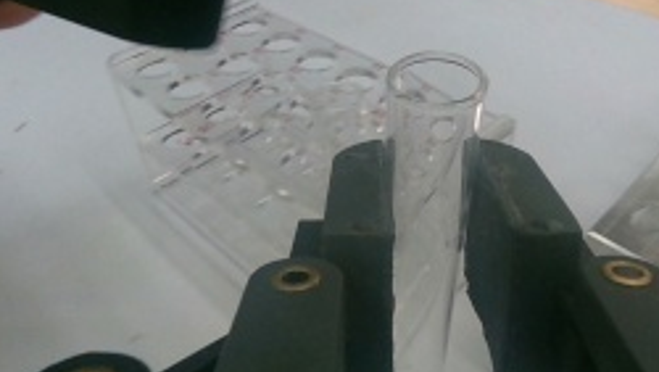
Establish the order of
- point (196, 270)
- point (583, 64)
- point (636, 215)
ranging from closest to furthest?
point (636, 215) → point (196, 270) → point (583, 64)

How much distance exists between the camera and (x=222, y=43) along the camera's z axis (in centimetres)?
26.5

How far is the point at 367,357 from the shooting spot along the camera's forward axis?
2.87 inches

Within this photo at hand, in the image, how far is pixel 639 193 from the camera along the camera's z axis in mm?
166

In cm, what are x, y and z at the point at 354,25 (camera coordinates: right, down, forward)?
(1.9, -11.6, 41.7)

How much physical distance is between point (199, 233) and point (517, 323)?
217 mm

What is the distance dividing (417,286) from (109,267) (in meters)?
0.205

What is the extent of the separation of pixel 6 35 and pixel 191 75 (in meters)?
0.270

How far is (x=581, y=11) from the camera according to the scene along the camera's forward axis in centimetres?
40.8

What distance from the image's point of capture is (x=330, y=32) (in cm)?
41.0

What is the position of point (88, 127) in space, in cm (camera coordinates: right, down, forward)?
(-13.8, -3.3, 34.7)

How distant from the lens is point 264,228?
24.1cm

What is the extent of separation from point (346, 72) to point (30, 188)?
0.182 metres

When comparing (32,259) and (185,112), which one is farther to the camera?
(32,259)

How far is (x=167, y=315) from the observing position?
9.51 inches

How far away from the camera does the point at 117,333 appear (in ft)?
0.779

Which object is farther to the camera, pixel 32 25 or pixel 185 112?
pixel 32 25

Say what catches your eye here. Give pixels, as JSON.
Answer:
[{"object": "clear glass tube", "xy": [428, 222]}, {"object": "clear rack", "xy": [264, 127]}]
